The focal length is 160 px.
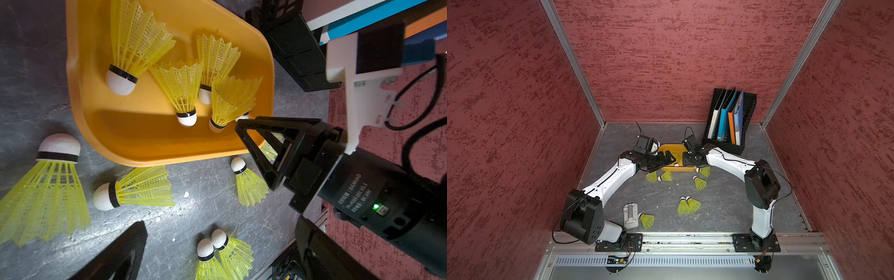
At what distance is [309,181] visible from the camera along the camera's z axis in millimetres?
126

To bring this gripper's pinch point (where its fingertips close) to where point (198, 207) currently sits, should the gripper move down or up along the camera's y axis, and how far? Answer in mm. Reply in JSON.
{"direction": "down", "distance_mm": 56}

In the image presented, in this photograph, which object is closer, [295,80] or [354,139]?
[354,139]

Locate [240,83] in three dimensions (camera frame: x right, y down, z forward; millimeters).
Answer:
(27, -75, 228)

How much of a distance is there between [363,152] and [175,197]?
0.742 feet

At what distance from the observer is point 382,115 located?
13.0cm

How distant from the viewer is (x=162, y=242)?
0.740 feet

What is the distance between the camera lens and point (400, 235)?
0.113m

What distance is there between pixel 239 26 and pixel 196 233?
29.9 cm

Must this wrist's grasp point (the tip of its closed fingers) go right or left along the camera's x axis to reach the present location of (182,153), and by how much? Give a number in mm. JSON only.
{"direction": "left", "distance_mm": 43}

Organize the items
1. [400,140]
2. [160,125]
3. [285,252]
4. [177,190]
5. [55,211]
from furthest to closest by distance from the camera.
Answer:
[400,140] → [285,252] → [177,190] → [160,125] → [55,211]

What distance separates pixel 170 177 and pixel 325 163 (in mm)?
190

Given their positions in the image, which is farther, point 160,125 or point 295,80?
point 295,80

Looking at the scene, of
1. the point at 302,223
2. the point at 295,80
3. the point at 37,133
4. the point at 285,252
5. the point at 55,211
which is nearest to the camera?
the point at 302,223

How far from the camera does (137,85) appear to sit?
18.8cm

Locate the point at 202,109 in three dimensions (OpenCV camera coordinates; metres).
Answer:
(-0.029, -0.044, 0.249)

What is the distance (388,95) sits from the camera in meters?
0.126

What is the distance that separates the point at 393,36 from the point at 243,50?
182mm

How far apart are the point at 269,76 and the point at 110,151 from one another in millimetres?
237

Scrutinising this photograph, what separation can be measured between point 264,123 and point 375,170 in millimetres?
95

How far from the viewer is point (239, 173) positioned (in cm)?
28.7

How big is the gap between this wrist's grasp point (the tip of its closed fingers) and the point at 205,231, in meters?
0.206

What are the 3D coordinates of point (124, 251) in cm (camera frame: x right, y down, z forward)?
(-4.6, 5.0, 7.5)

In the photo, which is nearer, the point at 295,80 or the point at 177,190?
the point at 177,190

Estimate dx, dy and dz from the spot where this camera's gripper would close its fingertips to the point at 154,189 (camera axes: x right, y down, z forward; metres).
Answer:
(-0.069, -0.001, 0.069)

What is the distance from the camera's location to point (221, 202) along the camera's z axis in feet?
0.964

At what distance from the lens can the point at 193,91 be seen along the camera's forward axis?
18.9 centimetres
